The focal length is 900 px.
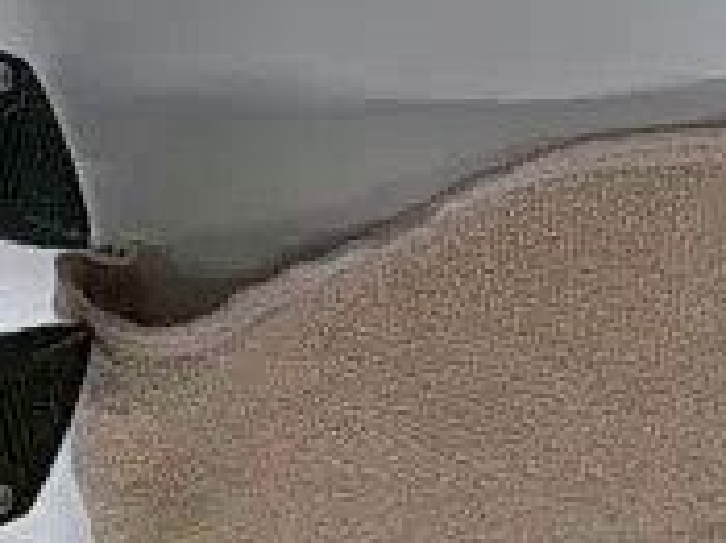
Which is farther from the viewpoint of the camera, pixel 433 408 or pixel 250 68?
pixel 433 408

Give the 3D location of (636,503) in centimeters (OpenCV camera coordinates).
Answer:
(8.5, 7.2, 27.5)

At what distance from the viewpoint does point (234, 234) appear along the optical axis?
0.222 metres

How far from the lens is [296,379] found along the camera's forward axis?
24.3 centimetres

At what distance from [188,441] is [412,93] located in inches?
4.62

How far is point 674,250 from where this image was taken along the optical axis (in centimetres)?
22.6

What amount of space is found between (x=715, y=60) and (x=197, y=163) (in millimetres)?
120

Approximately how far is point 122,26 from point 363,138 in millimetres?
57

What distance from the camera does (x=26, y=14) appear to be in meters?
0.190

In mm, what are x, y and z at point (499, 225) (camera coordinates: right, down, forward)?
(34, -11, 221)

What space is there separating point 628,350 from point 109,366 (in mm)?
137

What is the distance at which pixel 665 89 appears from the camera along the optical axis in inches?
7.96

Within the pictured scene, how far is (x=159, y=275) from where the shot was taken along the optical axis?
0.750 ft

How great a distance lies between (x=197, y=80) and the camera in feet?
0.652

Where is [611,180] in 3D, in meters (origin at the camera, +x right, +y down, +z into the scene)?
(0.060, -0.022, 0.214)

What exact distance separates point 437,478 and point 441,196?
92 millimetres

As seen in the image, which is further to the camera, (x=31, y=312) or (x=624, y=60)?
(x=31, y=312)

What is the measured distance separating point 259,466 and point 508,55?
0.445ft

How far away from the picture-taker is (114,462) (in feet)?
0.833

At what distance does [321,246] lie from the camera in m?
0.227

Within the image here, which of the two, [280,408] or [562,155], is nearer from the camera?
[562,155]
